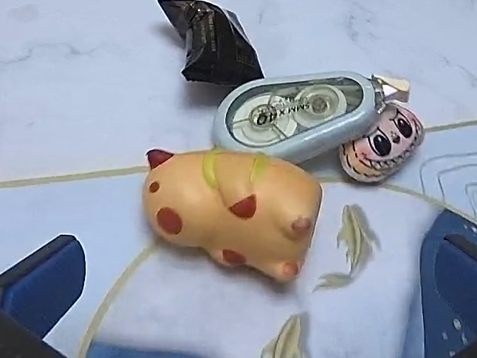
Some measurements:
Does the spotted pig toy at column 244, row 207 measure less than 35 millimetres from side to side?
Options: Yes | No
No
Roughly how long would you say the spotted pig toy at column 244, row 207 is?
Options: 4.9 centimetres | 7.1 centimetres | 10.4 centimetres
7.1 centimetres
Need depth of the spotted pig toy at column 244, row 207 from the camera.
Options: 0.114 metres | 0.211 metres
0.211 metres
